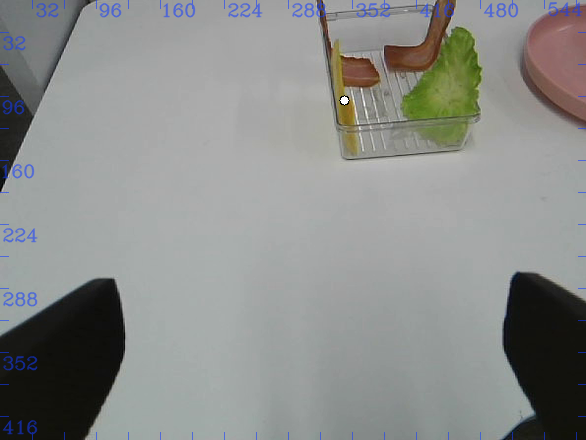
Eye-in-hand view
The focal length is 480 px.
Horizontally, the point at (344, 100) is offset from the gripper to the right.
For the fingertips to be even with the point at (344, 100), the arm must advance 36.0 cm.
